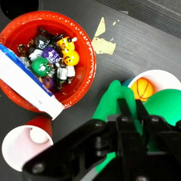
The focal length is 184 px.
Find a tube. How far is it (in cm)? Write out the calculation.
Pixel: (17, 75)
Edge pixels: (8, 85), (25, 66)
Size in pixels = √((25 - 8)² + (85 - 66)²) = 25 px
Physical size ≈ 4.3 cm
Depth = focal length × physical size / size in pixels = 184 × 4.3 / 25 = 31.6 cm
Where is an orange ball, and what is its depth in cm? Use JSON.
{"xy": [142, 88], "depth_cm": 34.5}
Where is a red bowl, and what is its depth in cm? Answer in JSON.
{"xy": [90, 63], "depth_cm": 33.3}
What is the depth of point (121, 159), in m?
0.086
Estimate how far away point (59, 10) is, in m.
0.364
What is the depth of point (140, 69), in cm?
39.5
